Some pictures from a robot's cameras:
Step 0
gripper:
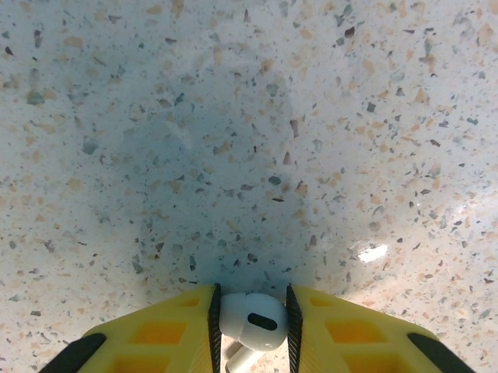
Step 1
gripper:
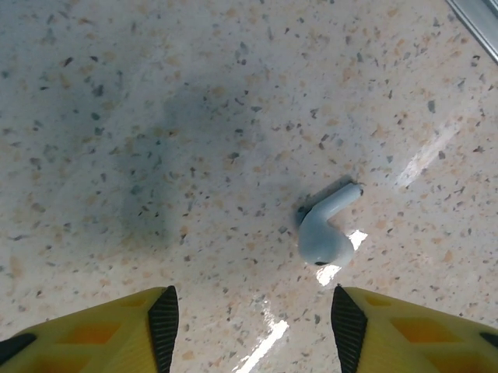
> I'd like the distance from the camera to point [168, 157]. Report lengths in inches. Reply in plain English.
From where the picture was taken, point [168, 157] is about 4 inches away.
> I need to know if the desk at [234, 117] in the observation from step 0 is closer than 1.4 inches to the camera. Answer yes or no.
No
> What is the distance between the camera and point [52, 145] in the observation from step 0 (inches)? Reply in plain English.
The range from the camera to point [52, 145] in the observation from step 0 is 3 inches.
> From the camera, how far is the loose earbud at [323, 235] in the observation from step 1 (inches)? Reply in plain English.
The z-distance from the camera to the loose earbud at [323, 235] in the observation from step 1 is 4 inches.
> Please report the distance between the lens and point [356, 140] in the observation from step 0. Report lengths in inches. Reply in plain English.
The distance from the camera to point [356, 140] in the observation from step 0 is 3 inches.
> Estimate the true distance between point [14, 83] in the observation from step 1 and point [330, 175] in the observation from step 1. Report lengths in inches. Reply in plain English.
From point [14, 83] in the observation from step 1 to point [330, 175] in the observation from step 1 it is 4 inches.
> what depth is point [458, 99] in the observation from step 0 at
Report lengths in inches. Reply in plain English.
Relative to the camera, point [458, 99] in the observation from step 0 sits at a depth of 3 inches.
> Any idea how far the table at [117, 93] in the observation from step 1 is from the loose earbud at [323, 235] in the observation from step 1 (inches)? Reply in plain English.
The table at [117, 93] in the observation from step 1 and the loose earbud at [323, 235] in the observation from step 1 are 3 inches apart.
